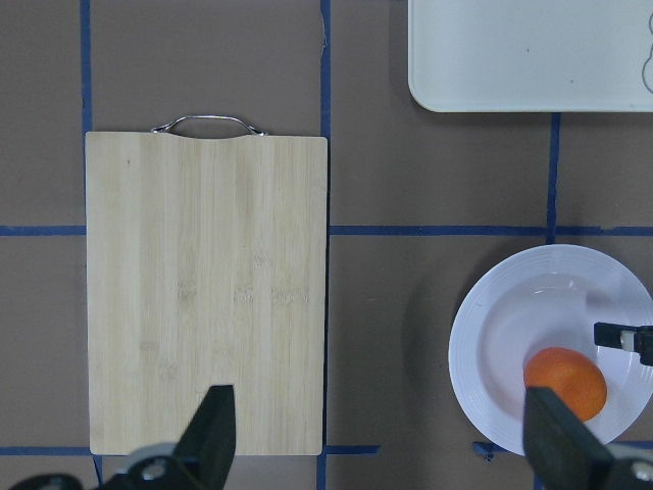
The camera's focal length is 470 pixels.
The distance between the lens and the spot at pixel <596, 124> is 0.499 m.
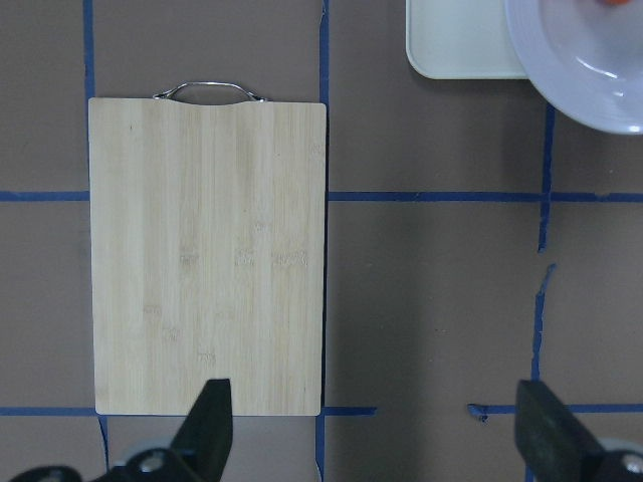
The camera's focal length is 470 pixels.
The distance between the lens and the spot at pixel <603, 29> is 0.485 m.
